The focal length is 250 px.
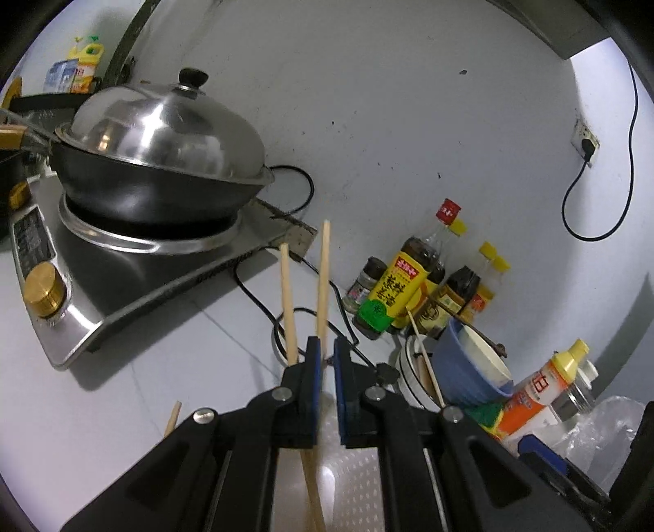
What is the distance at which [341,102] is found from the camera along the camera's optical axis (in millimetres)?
404

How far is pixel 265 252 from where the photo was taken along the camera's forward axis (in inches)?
19.57

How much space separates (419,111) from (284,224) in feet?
1.185

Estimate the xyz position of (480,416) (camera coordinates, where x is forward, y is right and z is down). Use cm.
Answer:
(25.2, 21.2, 18.6)

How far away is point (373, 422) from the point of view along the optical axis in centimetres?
7.0

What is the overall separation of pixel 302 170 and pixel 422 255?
0.950 feet

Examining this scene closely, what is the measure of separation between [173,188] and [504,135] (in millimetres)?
553

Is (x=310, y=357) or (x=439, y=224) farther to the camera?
(x=439, y=224)

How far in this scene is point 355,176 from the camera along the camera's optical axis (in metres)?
0.455

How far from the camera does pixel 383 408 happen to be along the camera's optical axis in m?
0.071

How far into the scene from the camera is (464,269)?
1.335 feet

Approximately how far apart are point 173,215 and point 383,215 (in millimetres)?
377

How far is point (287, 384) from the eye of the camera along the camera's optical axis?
0.089 meters

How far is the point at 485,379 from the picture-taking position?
0.828 feet

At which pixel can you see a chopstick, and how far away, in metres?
[322,286], 0.153 metres

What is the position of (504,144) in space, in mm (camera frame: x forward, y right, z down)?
(346, 357, -267)

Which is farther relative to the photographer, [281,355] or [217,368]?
[281,355]

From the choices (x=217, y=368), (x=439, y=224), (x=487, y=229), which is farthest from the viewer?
(x=487, y=229)
